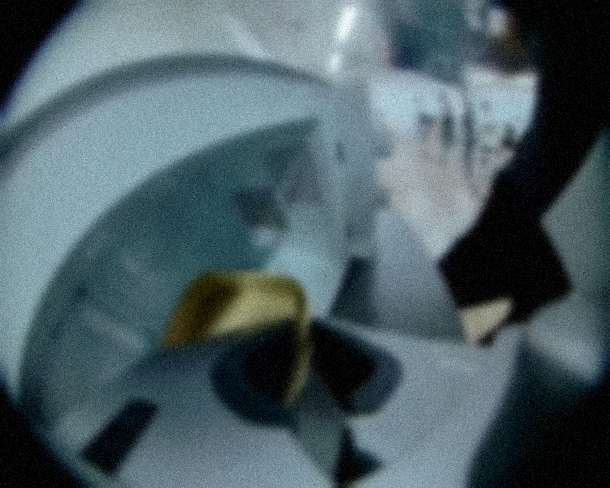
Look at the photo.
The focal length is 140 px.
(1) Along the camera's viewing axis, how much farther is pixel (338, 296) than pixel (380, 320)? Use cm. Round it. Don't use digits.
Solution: four centimetres
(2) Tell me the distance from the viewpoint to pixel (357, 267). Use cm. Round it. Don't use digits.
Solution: twenty-four centimetres
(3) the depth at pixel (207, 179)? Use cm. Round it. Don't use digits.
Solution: twenty-one centimetres
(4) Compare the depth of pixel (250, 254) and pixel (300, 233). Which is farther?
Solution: pixel (250, 254)
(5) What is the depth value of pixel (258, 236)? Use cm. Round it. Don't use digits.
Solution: twenty-six centimetres
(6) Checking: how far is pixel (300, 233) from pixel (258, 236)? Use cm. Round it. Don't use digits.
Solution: ten centimetres
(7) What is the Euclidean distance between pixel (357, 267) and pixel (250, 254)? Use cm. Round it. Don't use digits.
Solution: twenty centimetres
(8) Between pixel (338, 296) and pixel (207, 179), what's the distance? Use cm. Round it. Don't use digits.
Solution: twenty-nine centimetres
